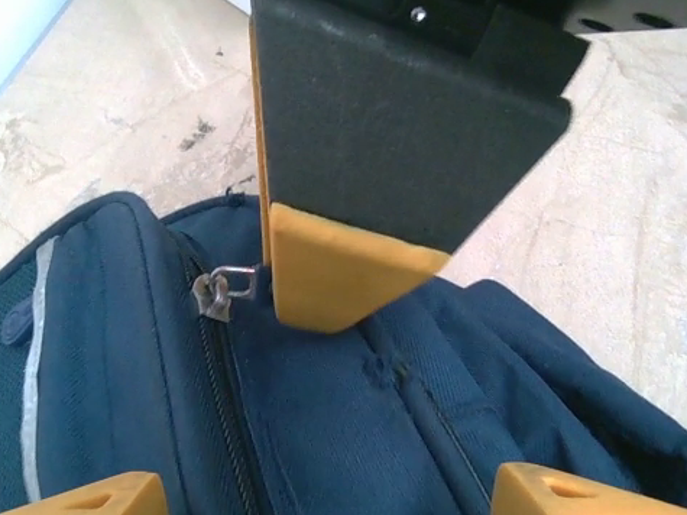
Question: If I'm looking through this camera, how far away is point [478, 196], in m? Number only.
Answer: 0.105

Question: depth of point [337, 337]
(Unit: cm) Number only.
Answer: 14.0

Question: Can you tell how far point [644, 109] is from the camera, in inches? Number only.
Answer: 12.4

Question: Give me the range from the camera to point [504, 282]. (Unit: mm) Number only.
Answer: 274

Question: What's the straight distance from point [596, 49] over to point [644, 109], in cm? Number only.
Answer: 5.9

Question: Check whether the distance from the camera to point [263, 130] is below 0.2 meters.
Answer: Yes

